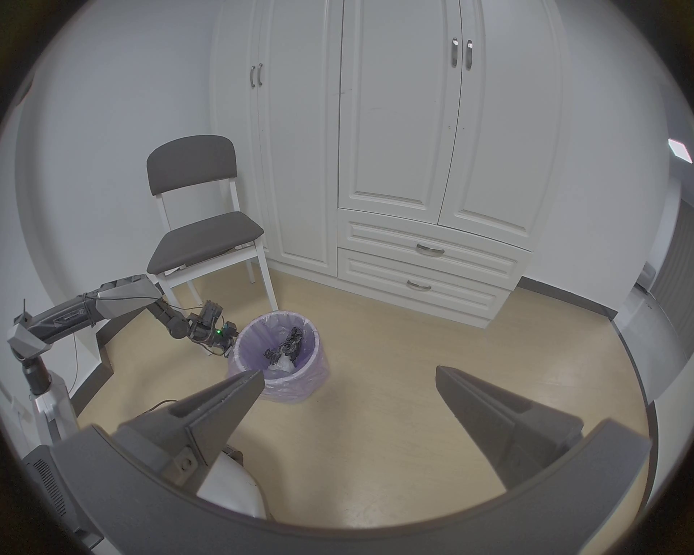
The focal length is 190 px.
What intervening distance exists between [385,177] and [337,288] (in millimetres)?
620

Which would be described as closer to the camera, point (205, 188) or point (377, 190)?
point (377, 190)

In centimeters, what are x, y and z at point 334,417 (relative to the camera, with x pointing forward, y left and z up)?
(50.9, 4.1, -43.9)

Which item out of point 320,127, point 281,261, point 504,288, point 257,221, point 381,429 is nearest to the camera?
point 381,429

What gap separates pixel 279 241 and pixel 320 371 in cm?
75.0

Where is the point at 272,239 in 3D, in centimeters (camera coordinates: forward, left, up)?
(100.1, 41.7, 21.9)

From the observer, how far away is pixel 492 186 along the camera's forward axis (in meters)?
0.487

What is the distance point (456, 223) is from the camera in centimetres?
60.6

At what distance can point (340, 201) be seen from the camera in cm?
73.5

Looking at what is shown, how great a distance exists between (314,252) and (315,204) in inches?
9.81

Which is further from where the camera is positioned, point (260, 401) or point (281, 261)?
point (281, 261)

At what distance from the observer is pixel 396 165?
1.904 feet

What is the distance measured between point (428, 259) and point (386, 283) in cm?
23.4

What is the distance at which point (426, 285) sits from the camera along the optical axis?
79.3 cm

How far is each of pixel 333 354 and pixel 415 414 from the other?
1.201 feet

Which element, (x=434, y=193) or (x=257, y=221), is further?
(x=257, y=221)

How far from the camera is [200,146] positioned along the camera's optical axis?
0.540 m

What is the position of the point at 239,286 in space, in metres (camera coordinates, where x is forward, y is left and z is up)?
(1.011, 0.633, -0.051)

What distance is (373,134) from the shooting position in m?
0.546

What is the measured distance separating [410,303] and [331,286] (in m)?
0.431

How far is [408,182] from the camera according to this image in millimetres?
597

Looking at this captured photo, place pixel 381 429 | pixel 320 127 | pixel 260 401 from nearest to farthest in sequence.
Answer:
1. pixel 381 429
2. pixel 260 401
3. pixel 320 127

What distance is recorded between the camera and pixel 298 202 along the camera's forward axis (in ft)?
2.669
